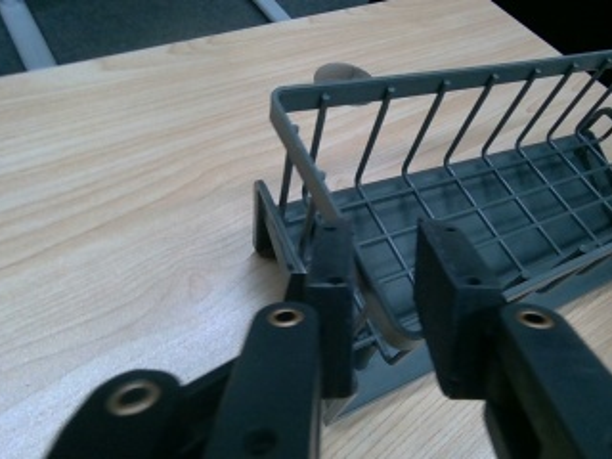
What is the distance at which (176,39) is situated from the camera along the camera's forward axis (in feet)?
4.369

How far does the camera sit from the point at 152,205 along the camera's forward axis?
0.228 m

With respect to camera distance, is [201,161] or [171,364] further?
[201,161]

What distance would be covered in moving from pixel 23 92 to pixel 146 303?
158 millimetres

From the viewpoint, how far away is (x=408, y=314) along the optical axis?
7.61 inches

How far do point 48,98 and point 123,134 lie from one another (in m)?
0.051

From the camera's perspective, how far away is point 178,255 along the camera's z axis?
8.42 inches

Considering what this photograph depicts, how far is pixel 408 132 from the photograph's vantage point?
29.3 cm

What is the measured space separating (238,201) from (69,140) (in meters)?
0.100

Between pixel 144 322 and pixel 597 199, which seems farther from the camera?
pixel 597 199

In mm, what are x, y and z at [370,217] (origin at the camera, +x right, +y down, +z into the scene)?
(33, -6, 213)

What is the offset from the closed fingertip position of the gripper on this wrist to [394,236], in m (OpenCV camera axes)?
(0.024, -0.004, 0.092)

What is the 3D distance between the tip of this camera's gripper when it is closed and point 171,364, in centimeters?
11.8

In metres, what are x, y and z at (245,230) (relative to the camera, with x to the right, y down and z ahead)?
(-0.032, 0.000, 0.228)

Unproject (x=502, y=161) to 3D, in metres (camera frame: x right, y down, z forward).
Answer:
(0.121, -0.042, 0.246)

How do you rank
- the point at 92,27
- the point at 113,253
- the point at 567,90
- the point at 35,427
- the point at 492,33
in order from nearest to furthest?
1. the point at 35,427
2. the point at 113,253
3. the point at 567,90
4. the point at 492,33
5. the point at 92,27

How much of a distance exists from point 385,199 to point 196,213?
4.00 inches

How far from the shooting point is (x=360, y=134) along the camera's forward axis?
0.284m

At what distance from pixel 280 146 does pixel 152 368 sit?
14.8cm

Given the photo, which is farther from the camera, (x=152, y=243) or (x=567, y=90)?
(x=567, y=90)

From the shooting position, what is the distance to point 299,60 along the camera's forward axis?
0.319 metres

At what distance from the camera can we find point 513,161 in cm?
24.7

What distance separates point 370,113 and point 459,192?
102 mm

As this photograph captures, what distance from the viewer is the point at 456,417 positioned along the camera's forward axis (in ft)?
0.613

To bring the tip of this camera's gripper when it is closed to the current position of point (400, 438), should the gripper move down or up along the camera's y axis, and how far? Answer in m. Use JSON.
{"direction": "down", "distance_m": 0.085}

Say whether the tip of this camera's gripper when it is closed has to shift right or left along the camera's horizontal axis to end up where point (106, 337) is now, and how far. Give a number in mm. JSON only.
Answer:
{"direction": "left", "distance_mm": 106}

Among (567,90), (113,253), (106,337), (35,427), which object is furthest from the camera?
(567,90)
